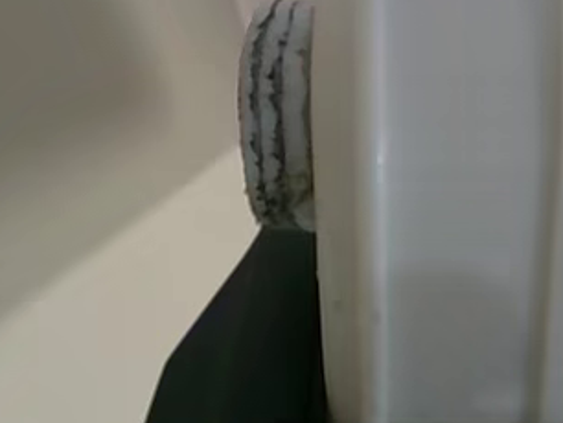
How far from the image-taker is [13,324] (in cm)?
13.3

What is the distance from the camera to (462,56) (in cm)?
5.6

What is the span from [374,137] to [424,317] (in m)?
0.015

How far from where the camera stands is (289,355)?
0.063 metres

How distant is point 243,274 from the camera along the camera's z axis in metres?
0.075

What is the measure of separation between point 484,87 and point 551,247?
1.4 centimetres

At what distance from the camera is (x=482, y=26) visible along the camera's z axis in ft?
0.183

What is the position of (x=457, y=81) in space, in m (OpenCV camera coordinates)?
(0.014, -0.010, 0.056)

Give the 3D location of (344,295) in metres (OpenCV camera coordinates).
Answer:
(0.005, 0.007, 0.059)

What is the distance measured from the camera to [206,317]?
71 mm

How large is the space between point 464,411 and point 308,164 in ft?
0.082

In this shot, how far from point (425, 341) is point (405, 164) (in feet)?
0.047

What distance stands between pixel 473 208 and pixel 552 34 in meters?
0.015

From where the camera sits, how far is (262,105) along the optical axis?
0.219 feet

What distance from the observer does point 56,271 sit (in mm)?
142

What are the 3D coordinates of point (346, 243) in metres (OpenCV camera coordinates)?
(0.005, 0.003, 0.059)

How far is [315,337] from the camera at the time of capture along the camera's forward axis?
2.61 inches
